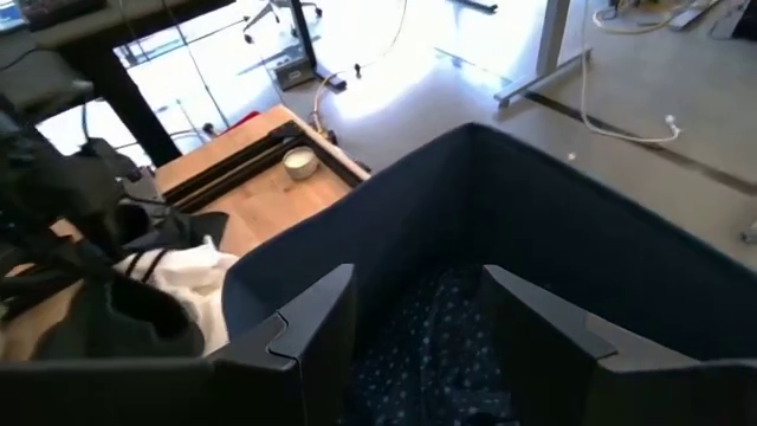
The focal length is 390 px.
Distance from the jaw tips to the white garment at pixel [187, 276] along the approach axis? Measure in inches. About 12.1 inches along the axis.
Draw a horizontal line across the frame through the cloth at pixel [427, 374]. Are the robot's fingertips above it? Yes.
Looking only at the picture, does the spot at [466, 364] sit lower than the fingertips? Yes.
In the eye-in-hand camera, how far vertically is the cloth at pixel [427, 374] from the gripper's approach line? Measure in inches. That's 7.4 inches down, gripper frame.
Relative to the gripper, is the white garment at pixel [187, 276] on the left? Yes
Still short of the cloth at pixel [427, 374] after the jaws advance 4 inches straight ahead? Yes
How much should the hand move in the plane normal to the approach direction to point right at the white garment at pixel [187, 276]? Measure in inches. The gripper should go 9.7 inches left and 6.9 inches down.
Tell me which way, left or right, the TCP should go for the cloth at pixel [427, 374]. Should be right.
